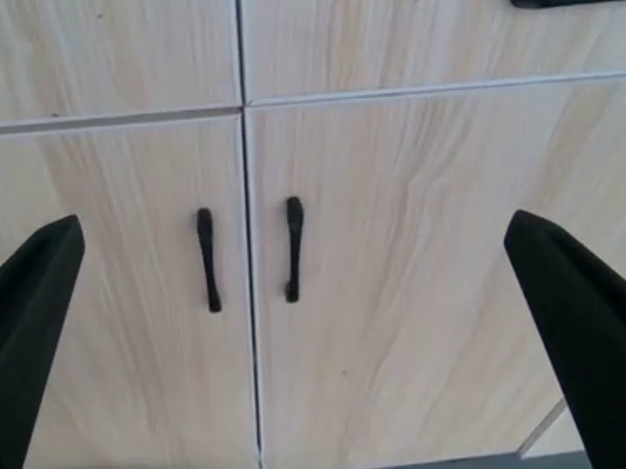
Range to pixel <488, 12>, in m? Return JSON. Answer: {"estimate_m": 0.385}
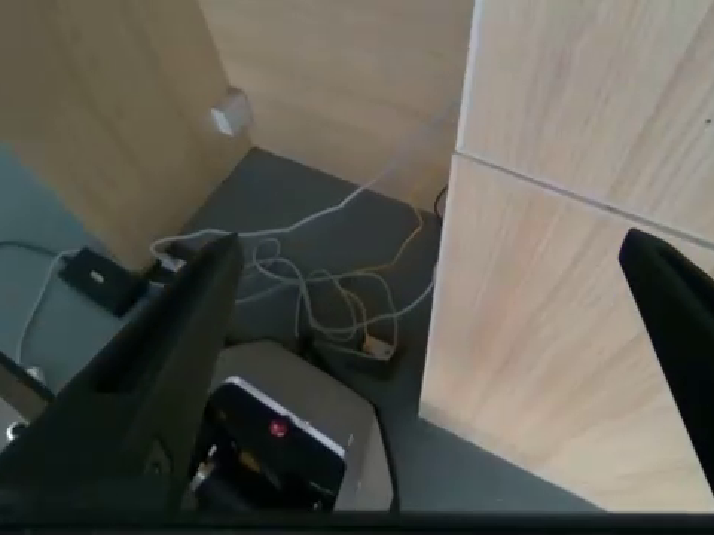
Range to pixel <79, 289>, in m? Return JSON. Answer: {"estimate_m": 1.201}
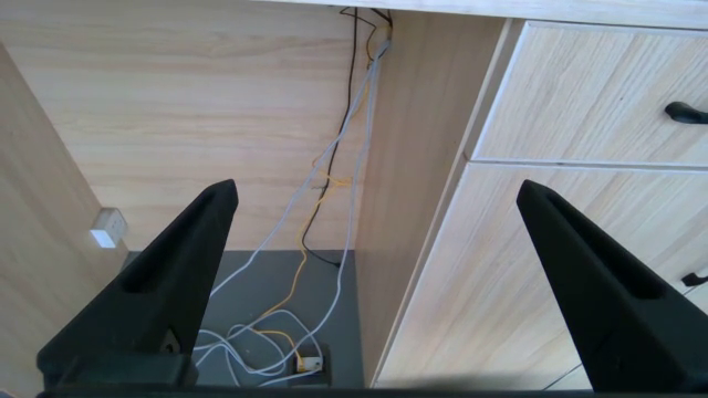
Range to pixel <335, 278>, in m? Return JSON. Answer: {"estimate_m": 1.126}
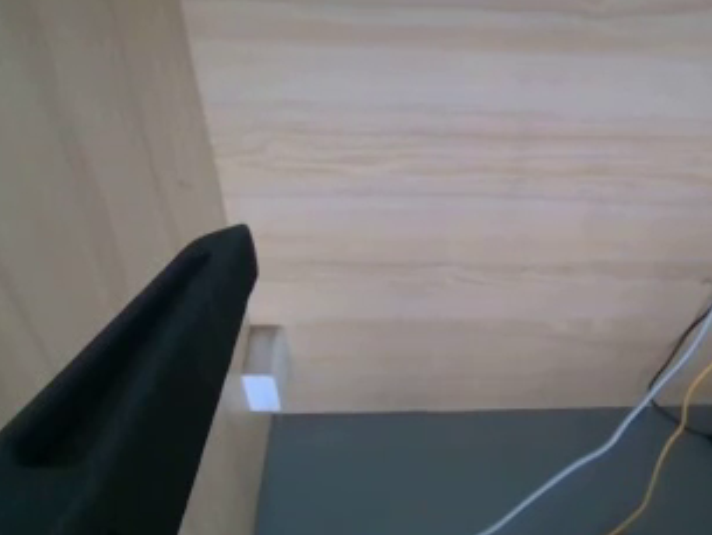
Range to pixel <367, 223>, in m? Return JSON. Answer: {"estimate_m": 0.872}
